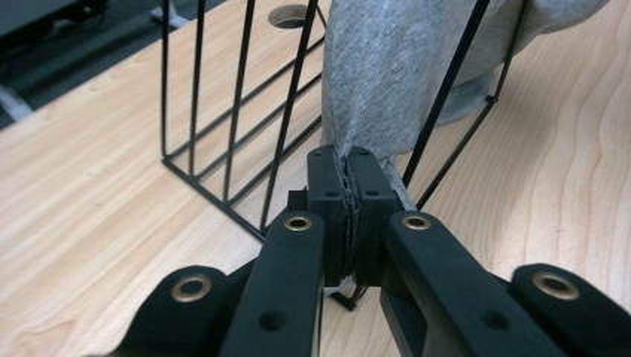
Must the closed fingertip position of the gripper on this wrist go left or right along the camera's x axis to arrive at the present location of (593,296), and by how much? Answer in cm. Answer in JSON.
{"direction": "right", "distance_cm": 3.8}

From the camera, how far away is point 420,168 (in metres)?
0.216

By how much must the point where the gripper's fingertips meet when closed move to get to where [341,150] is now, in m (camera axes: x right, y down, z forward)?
(0.001, -0.013, 0.018)

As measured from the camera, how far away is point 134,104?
0.269 meters

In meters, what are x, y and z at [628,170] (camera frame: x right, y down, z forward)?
(0.202, -0.006, 0.207)

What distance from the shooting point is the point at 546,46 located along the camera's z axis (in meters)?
0.286

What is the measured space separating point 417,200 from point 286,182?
0.278 feet

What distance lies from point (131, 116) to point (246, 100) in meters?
0.094

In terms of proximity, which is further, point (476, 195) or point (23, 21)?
point (23, 21)

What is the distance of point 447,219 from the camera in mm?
193

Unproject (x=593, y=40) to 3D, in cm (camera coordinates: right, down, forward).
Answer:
(25.0, -12.4, 28.9)

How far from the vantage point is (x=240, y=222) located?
0.195m

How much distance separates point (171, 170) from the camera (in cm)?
22.5

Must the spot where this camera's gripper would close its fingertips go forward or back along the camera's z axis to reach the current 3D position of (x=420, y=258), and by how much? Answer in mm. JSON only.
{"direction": "back", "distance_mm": 47}

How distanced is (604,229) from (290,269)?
0.211 metres

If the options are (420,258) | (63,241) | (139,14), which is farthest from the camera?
(139,14)

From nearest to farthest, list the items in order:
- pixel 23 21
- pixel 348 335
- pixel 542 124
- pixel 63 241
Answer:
pixel 348 335 → pixel 63 241 → pixel 542 124 → pixel 23 21

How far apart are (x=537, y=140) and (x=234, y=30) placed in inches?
11.38

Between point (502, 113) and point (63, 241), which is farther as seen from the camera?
point (502, 113)

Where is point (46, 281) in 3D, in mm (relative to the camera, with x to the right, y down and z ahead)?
(-154, 59, 183)

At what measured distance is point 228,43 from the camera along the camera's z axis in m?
0.315

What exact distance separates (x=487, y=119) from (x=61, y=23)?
2.061 m

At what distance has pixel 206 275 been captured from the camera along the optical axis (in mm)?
60

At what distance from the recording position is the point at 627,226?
185 mm

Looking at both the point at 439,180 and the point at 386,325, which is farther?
the point at 439,180

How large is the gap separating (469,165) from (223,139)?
0.574 feet

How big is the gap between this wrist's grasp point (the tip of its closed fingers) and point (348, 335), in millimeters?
90
